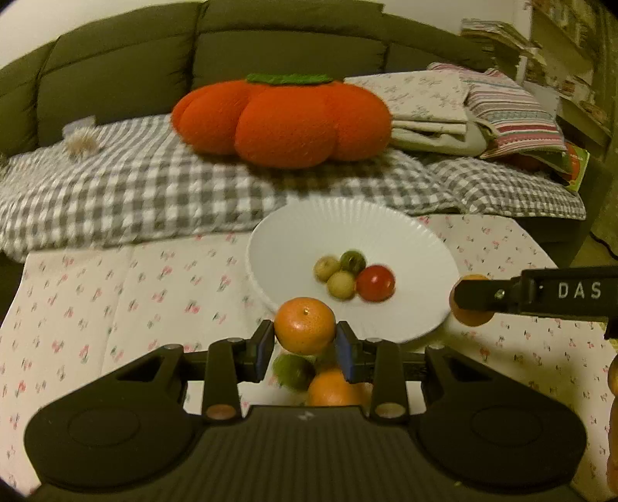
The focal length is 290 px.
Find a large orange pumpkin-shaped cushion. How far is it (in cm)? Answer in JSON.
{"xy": [275, 126], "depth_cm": 31.1}
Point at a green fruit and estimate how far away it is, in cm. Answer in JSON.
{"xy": [352, 260], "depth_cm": 28.0}
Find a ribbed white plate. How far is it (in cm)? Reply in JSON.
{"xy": [309, 229], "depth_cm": 32.5}
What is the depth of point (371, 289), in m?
0.259
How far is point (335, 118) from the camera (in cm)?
33.8
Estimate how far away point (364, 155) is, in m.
0.375
